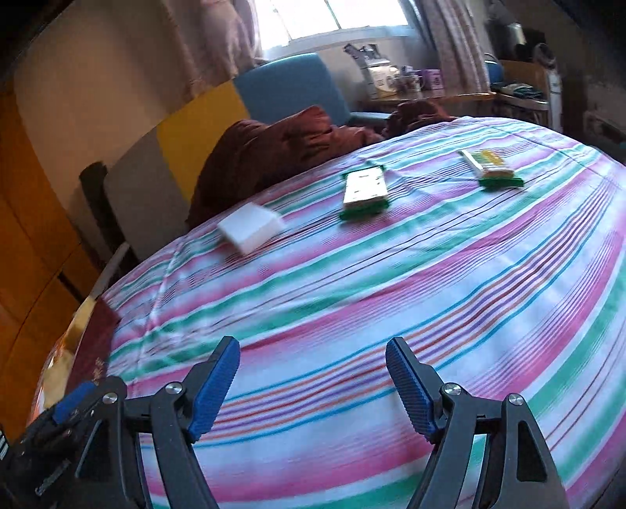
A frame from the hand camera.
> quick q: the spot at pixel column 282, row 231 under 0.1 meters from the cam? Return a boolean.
False
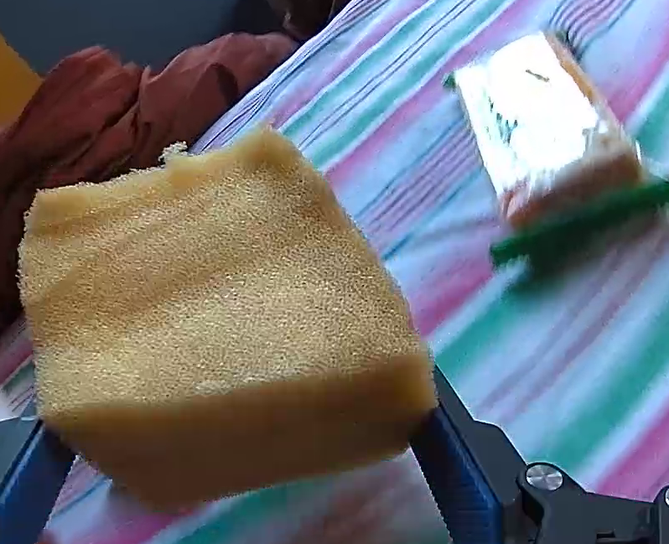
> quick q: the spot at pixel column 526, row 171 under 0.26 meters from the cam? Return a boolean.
True
